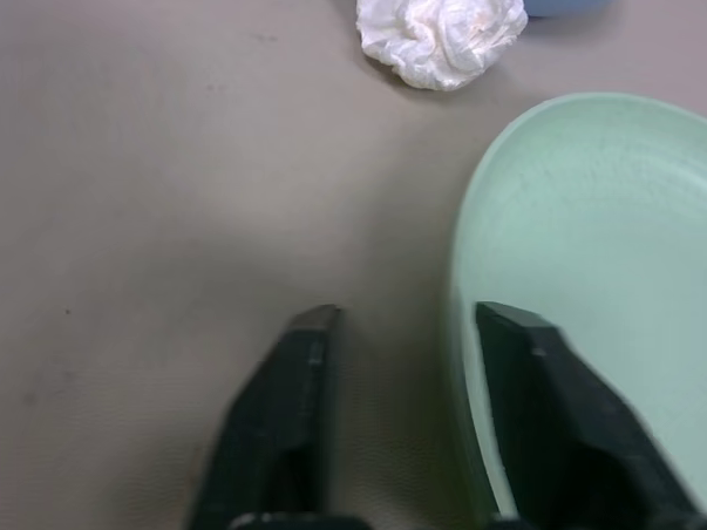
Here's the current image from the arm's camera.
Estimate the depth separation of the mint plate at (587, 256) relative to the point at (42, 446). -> 60mm
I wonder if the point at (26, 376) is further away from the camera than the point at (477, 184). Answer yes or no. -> no
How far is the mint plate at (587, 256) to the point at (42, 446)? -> 146mm
